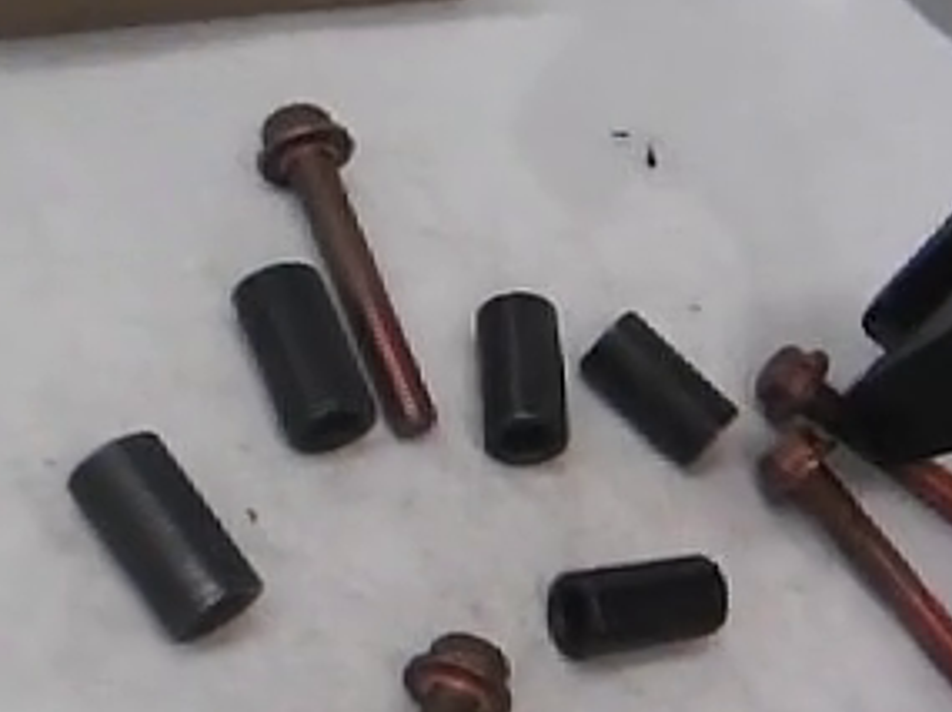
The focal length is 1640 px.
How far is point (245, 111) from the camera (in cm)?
34.6
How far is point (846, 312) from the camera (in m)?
0.413
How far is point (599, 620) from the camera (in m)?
0.309
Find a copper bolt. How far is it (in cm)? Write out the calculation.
Pixel: (302, 138)
Edge pixels: (284, 113), (436, 414)
Span in pixels = sqrt((436 - 284)^2 + (414 - 113)^2) = 337 px
Physical span ≈ 6.9 cm
Depth = focal length * physical span / span in pixels = 1640 * 6.9 / 337 = 33.6 cm
